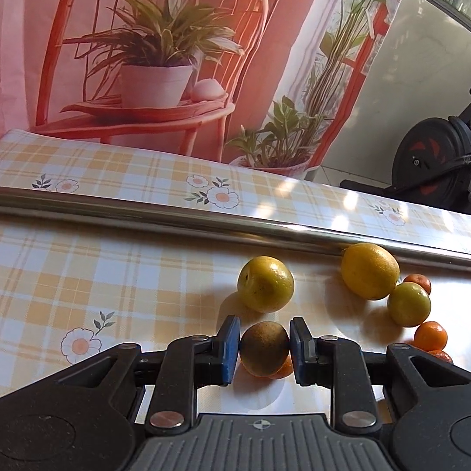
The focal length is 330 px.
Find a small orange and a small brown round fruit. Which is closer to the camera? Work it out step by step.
Small orange: pixel (429, 336), depth ≈ 28.3 cm
Small brown round fruit: pixel (264, 347), depth ≈ 13.6 cm
Comparison: 13.6 < 28.3
Answer: small brown round fruit
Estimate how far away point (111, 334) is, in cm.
22.1
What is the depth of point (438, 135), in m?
1.180
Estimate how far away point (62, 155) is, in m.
0.343
